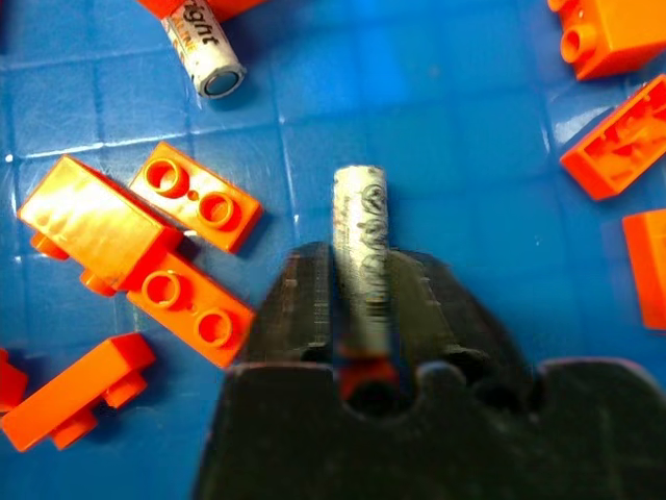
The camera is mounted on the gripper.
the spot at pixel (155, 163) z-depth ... 0.11 meters
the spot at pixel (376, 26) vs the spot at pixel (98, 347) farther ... the spot at pixel (376, 26)
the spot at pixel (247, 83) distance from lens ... 0.12 meters
